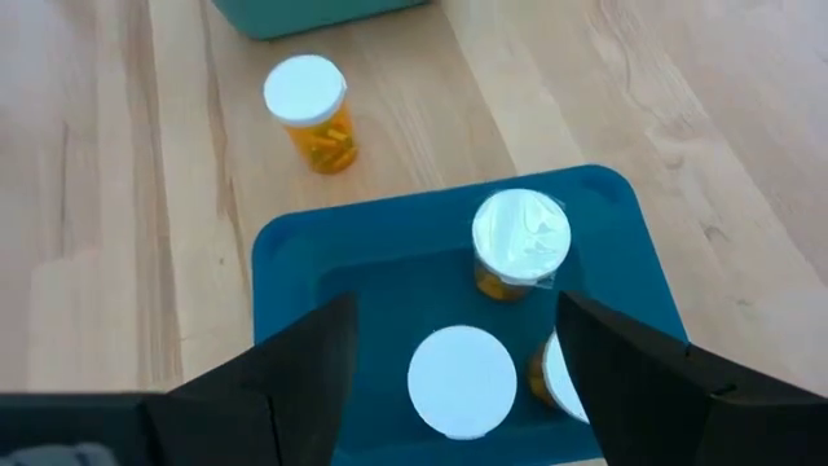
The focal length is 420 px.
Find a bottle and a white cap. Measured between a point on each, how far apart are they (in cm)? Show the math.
Bottle: at (305, 88), depth ≈ 23.0 cm
White cap: at (461, 369), depth ≈ 17.3 cm
Gap across the image ≈ 15.8 cm
Depth gap = 23.0 - 17.3 = 5.7 cm
Distance = √(gap across the image² + depth gap²) = √(15.8² + 5.7²) = 16.8 cm
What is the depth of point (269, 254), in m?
0.205
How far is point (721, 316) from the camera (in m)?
0.238
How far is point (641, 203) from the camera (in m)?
0.265
